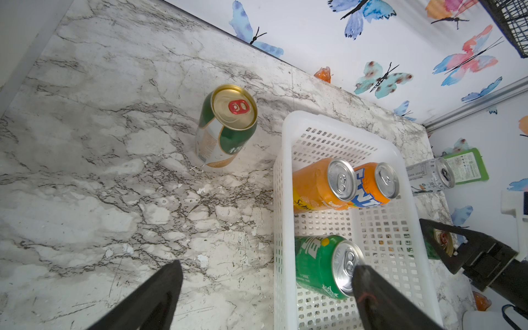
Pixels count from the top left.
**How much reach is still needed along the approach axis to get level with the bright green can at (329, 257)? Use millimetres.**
76 mm.

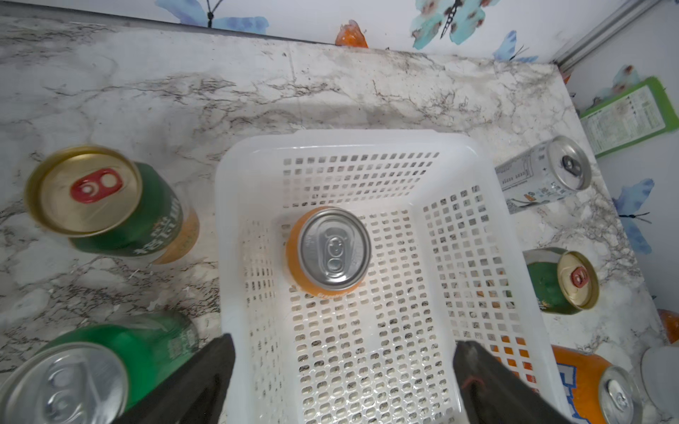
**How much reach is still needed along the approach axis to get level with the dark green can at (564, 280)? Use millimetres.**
119 mm.

